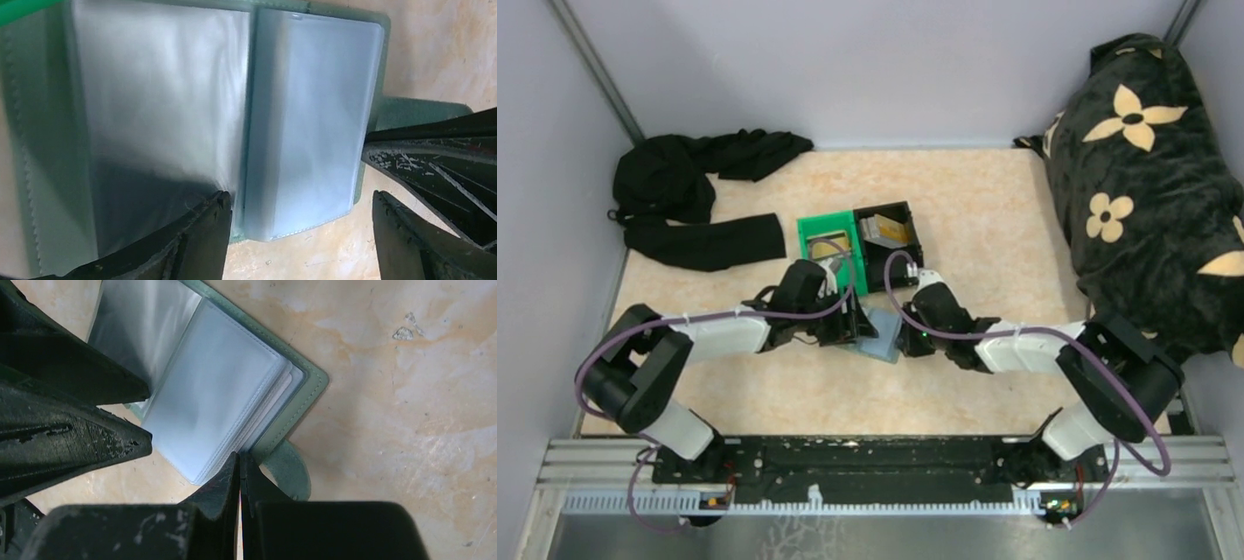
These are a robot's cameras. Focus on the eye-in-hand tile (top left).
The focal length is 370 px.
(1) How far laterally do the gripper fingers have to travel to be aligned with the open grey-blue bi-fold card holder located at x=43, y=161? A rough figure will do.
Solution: 3 inches left
